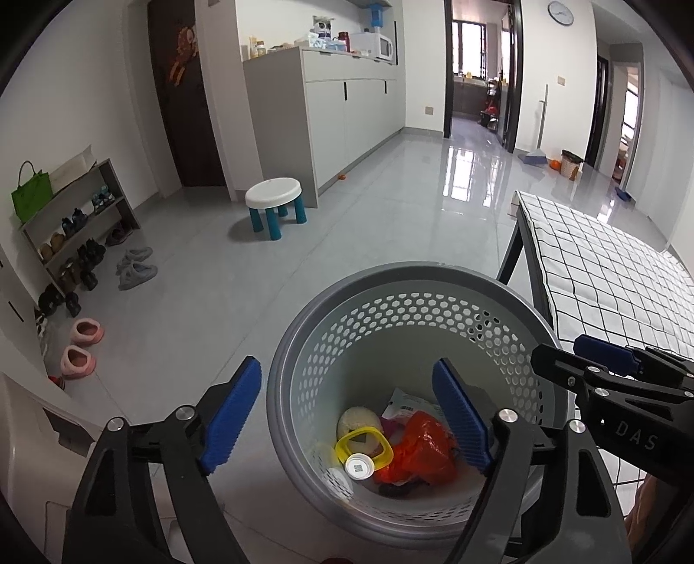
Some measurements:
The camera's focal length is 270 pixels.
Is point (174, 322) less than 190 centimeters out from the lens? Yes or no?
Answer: yes
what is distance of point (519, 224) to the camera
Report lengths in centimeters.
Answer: approximately 42.1 centimeters
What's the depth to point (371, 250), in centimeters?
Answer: approximately 106.6 centimeters
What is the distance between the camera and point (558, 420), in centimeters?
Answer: approximately 14.7 centimeters
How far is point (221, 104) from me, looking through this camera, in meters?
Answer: approximately 1.046 meters
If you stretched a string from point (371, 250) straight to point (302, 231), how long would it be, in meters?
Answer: approximately 0.344 meters
